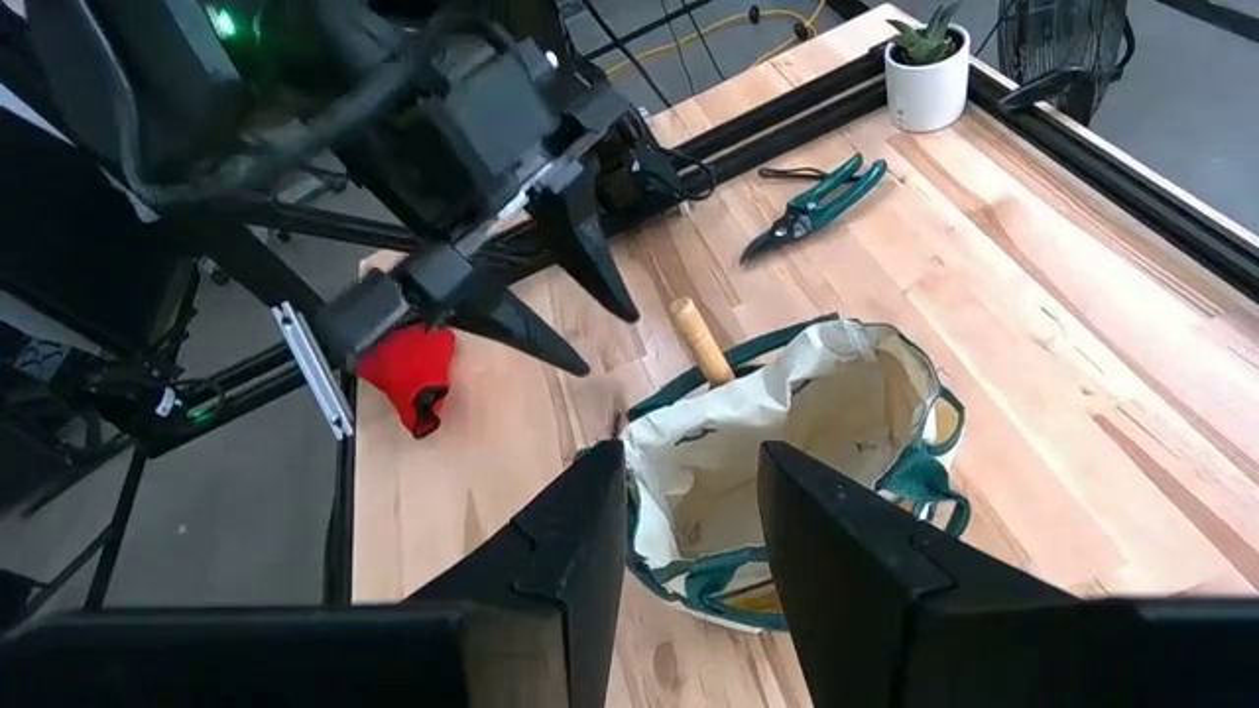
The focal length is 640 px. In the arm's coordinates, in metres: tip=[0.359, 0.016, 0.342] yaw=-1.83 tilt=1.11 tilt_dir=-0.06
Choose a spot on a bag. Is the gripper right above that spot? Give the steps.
Bag: at (850, 400)
Spot straight below the gripper: below the image
Offset right in the image ≈ 0.025 m
Offset up in the image ≈ 0.179 m
Image right, in the arm's axes = (cos(yaw), sin(yaw)) = (cos(-1.83), sin(-1.83)) = (-0.256, -0.967)
Image up, in the arm's axes = (-sin(yaw), cos(yaw)) = (0.967, -0.256)
Move = offset right × image right + offset up × image up = 0.025 × (-0.256, -0.967) + 0.179 × (0.967, -0.256) = (0.167, -0.070) m
Target = tip + move = (0.359, 0.016) + (0.167, -0.070) = (0.526, -0.054) m
Length of the move = √(0.167² + (-0.070)²) = 0.181 m
Lined up (within 0.02 m)? 0.181 ≥ 0.02, so no
